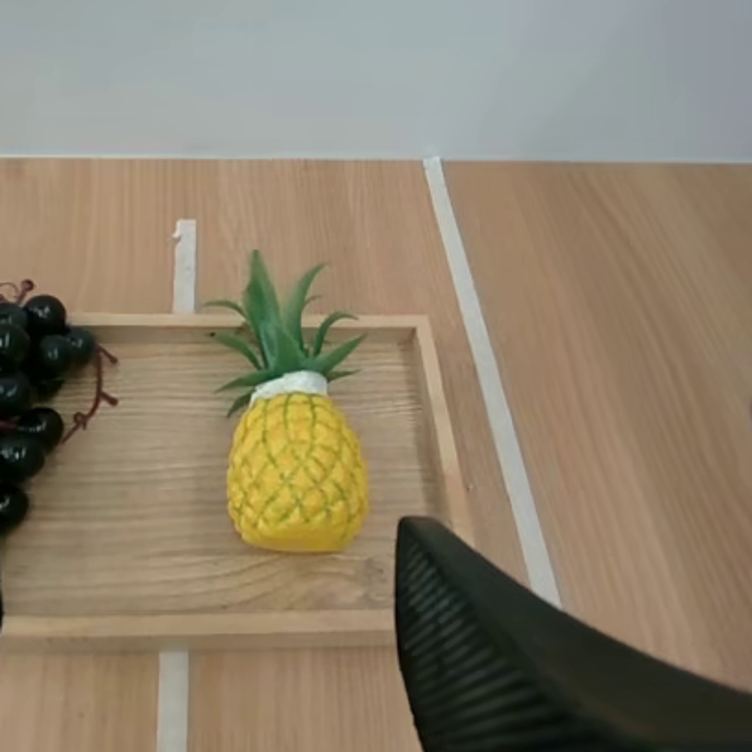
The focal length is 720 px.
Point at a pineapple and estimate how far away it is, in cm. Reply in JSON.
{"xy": [298, 470], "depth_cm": 27.5}
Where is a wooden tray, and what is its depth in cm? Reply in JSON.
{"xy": [126, 557], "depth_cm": 31.0}
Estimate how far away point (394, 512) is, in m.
0.328
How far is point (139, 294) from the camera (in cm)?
40.4
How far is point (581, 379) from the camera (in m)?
0.386
